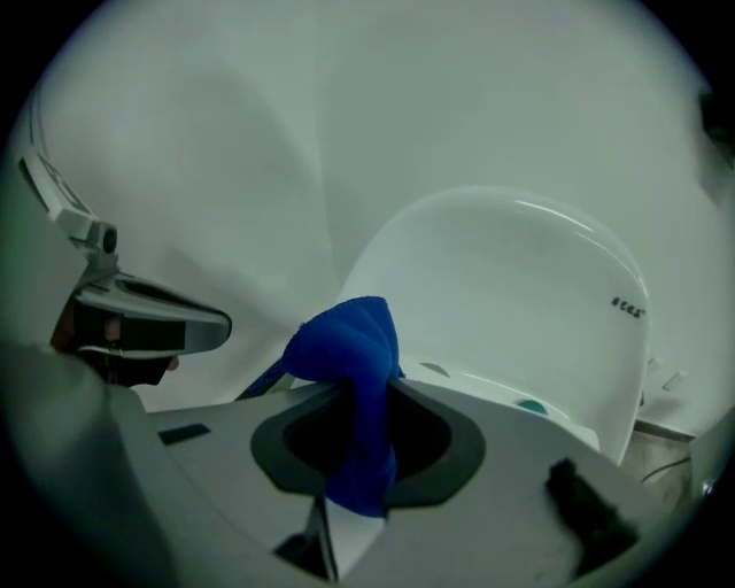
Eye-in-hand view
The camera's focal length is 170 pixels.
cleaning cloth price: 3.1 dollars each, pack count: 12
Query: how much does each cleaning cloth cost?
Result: 3.1 dollars
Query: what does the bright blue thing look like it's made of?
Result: soft fabric
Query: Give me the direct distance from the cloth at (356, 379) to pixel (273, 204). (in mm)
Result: 508 millimeters
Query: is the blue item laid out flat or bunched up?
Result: bunched up
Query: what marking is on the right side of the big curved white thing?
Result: there's a short row of small dark characters on it.
